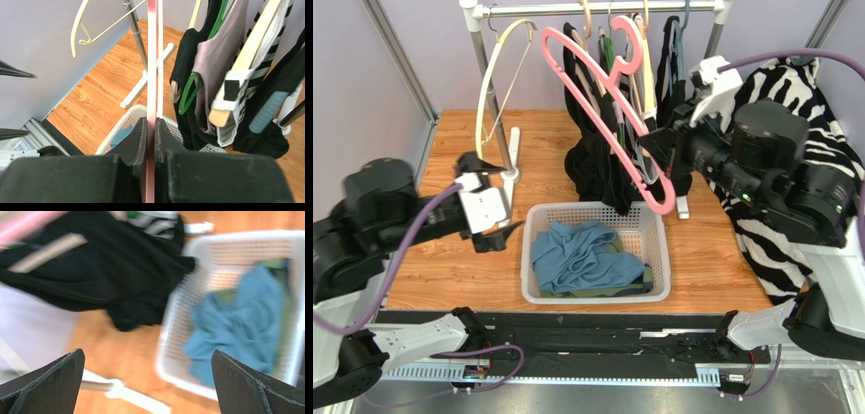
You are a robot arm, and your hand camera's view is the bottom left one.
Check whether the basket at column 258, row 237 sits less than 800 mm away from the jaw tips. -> Yep
